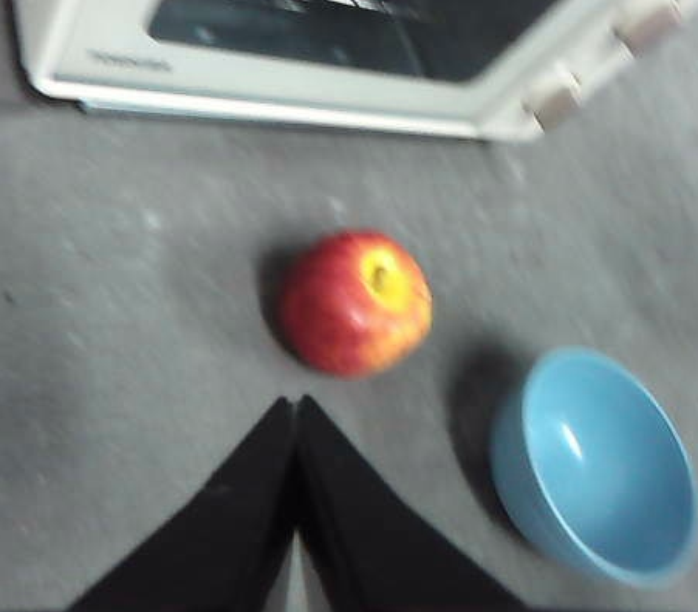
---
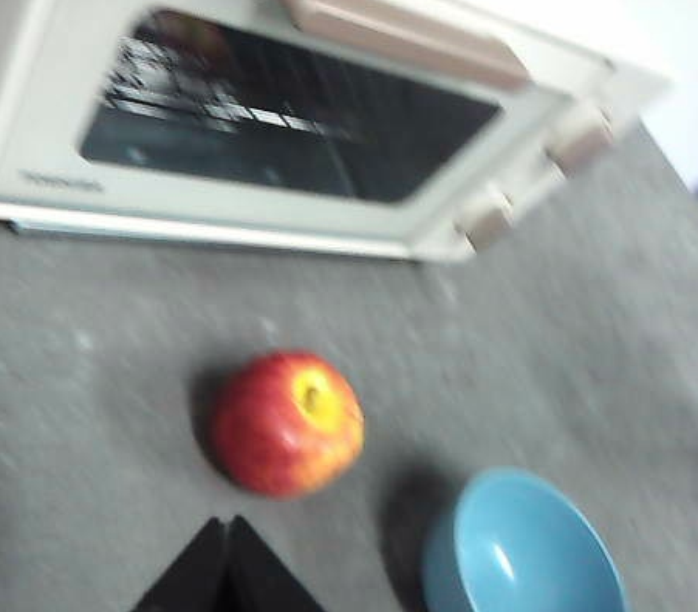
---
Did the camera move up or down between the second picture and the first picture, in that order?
Down.
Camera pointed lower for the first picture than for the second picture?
Yes.
